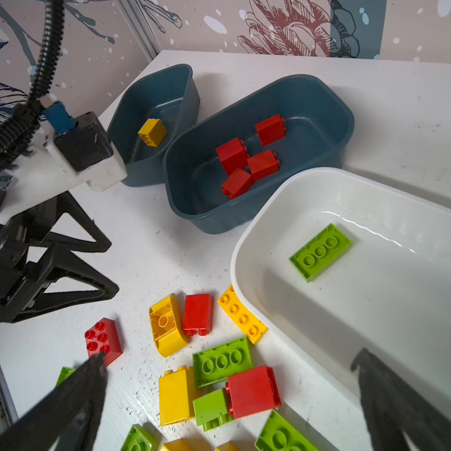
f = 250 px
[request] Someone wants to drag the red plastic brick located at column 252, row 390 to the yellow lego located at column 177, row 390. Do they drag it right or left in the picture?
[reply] left
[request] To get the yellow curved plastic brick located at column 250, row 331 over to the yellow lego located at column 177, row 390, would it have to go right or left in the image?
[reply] left
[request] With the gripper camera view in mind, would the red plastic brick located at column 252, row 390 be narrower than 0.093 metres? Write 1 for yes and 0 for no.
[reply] 1
